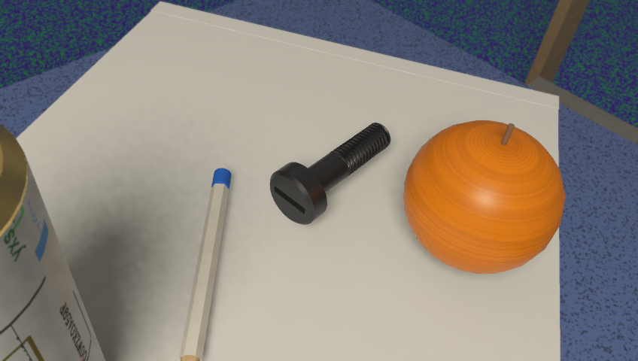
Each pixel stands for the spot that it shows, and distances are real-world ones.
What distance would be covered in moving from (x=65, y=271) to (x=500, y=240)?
0.16 meters

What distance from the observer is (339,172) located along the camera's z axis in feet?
0.93

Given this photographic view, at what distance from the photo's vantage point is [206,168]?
0.30 metres

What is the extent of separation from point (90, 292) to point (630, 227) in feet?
2.33

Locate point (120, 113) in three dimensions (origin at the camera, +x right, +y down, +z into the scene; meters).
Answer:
(-0.116, -0.039, 0.330)

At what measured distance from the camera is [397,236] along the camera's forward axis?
0.28 meters

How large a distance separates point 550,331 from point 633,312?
48.0cm

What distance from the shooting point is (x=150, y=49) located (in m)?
0.38

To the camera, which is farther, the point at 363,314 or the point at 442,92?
the point at 442,92

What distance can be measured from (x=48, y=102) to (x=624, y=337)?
80.6 centimetres

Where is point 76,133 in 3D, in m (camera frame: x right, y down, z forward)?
(-0.135, -0.026, 0.316)

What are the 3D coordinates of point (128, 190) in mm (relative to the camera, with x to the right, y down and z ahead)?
(-98, 5, 289)

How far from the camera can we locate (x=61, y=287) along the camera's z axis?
155 mm

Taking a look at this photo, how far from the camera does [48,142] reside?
309 mm

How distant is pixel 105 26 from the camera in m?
2.34

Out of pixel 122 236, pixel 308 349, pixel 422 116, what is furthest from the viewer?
pixel 422 116

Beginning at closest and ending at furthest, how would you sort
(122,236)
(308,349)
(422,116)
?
(308,349) < (122,236) < (422,116)

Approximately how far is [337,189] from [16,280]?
0.625ft

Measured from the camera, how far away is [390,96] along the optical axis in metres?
0.36

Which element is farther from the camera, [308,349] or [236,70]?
[236,70]

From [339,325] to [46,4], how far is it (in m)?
2.60

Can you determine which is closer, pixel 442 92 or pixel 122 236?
pixel 122 236

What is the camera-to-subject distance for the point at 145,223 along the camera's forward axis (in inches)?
10.84
